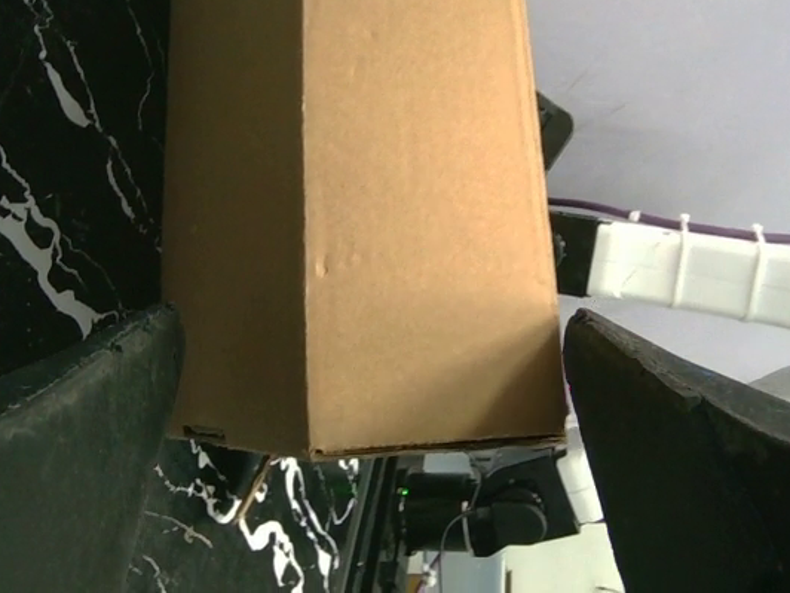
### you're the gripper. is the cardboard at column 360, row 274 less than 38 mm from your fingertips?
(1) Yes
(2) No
1

